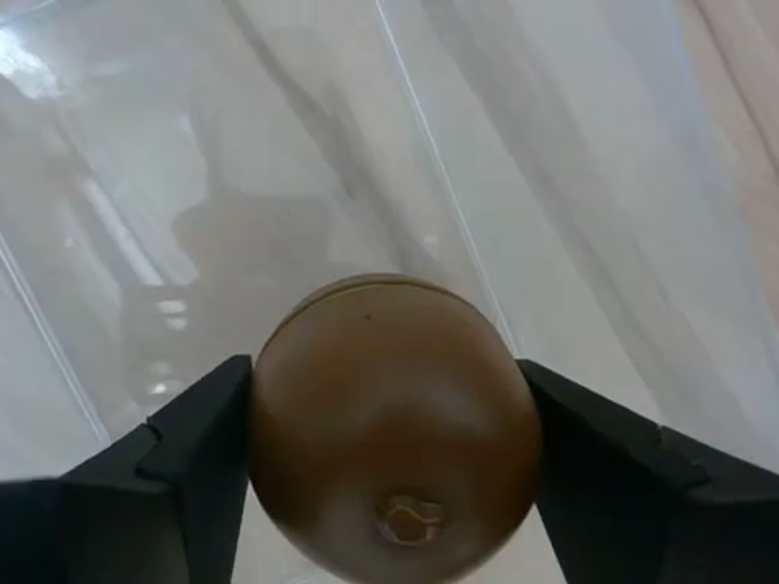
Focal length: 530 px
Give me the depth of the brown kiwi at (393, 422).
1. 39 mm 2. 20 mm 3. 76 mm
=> 3. 76 mm
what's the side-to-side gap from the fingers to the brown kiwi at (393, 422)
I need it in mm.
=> Left 3 mm
